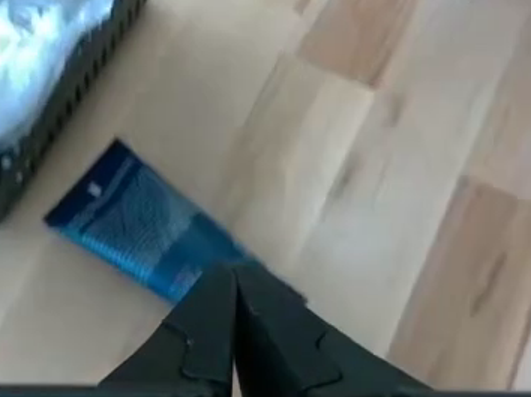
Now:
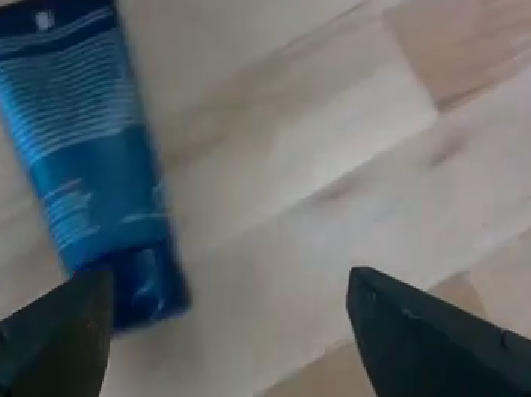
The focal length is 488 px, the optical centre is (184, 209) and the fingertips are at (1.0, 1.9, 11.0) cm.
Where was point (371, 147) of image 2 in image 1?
[347, 136]
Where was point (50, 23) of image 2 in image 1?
[99, 188]
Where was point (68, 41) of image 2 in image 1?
[119, 192]
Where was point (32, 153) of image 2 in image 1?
[143, 271]
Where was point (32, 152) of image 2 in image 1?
[143, 270]
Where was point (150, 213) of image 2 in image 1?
[243, 258]
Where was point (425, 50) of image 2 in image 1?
[339, 57]
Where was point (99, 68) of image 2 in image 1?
[149, 194]
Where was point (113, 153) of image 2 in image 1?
[195, 238]
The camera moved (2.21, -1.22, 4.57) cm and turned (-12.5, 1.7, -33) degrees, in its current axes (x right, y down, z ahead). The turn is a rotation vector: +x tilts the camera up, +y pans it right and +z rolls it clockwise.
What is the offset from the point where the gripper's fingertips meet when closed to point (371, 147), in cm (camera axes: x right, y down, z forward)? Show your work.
In image 1: (347, 136)
Lens distortion: small
With the camera's turn undone = (347, 136) rotated by (12.5, -1.7, 33) degrees = (381, 131)
Parallax in y = 131 - 147 = -16 px
Pixels from centre = 131 - 209 = -78 px
Depth = (focal length * move down - pixels from centre * move ahead) / parallax = (488 * (-1.22) - (-78) * 4.57) / (-16) = (-595.36 - (-356.46)) / (-16) = -238.9 / (-16) = 14.9 cm
Right of the camera = (x - centre x) * depth / focal length = (371 - 184) * 14.9 / 488 = 5.7 cm
Down from the camera = (y - centre y) * depth / focal length = (147 - 209) * 14.9 / 488 = -1.9 cm
From the fingertips = (right, down, depth) - fingertips = (5.7, -1.9, 14.9) - (1.0, 1.9, 11.0) = (4.7, -3.8, 3.9) cm
If I closed now, would that point be between the fingertips? no
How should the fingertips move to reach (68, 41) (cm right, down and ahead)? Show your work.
In image 1: (119, 192)
Lens distortion: small
With the camera's turn undone = (119, 192) rotated by (12.5, -1.7, 33) degrees = (154, 50)
Parallax in x = 154 - 68 = 86 px
Pixels from centre = 154 - 184 = -30 px
Depth = (focal length * move right - pixels from centre * move ahead) / parallax = (488 * 2.21 - (-30) * 4.57) / 86 = (1078.48 - (-137.1)) / 86 = 1215.58 / 86 = 14.1 cm
Right of the camera = (x - centre x) * depth / focal length = (68 - 184) * 14.1 / 488 = -3.4 cm
Down from the camera = (y - centre y) * depth / focal length = (41 - 209) * 14.1 / 488 = -4.9 cm
From the fingertips = (right, down, depth) - fingertips = (-3.4, -4.9, 14.1) - (1.0, 1.9, 11.0) = (-4.4, -6.8, 3.1) cm
If I closed now, would that point be between the fingertips? no
